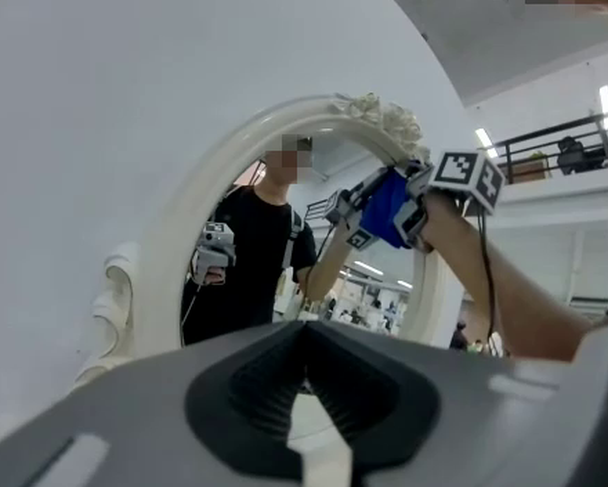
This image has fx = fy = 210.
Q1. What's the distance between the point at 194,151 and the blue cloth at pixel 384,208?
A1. 340 millimeters.

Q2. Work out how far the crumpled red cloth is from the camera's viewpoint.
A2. No crumpled red cloth in view.

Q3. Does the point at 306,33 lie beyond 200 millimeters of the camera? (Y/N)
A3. Y.

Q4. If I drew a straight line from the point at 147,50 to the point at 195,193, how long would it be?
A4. 228 millimeters.

